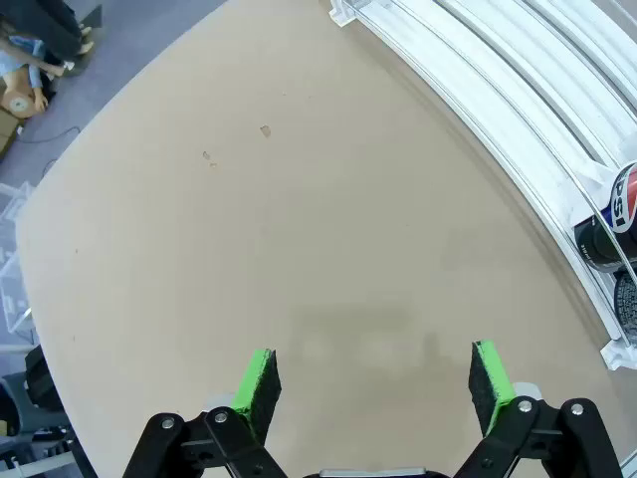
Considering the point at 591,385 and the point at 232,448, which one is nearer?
the point at 232,448

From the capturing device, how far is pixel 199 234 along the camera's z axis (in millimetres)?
289

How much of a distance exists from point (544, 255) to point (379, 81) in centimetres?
18.4

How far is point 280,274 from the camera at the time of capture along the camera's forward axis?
0.873ft

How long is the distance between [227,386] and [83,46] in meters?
2.616

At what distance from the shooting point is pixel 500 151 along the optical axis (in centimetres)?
22.9

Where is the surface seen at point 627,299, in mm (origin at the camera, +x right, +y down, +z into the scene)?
(202, 36, 171)

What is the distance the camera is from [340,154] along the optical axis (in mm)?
268

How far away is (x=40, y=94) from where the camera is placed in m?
1.835

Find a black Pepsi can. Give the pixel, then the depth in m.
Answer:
(594, 245), 0.178 m

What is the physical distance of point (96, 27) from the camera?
6.263 feet

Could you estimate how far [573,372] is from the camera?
7.90 inches

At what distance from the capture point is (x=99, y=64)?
1.764 meters

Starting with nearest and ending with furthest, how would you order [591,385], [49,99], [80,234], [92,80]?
[591,385]
[80,234]
[92,80]
[49,99]

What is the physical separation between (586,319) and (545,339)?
0.036m

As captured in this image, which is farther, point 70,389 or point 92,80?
point 92,80

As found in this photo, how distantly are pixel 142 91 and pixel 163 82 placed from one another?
2.9 centimetres

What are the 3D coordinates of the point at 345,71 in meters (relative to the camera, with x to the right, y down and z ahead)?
(0.023, -0.144, 0.278)
